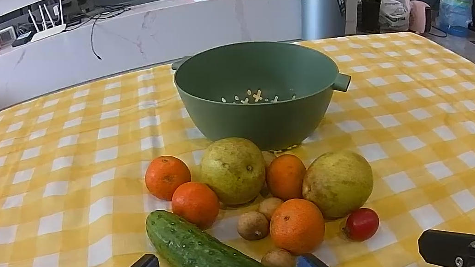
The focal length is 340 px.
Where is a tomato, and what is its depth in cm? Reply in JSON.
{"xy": [363, 224], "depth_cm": 27.0}
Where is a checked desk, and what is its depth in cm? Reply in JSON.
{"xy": [42, 157], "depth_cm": 42.5}
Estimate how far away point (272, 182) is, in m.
0.31
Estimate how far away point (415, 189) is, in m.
0.32
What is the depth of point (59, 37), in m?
1.46
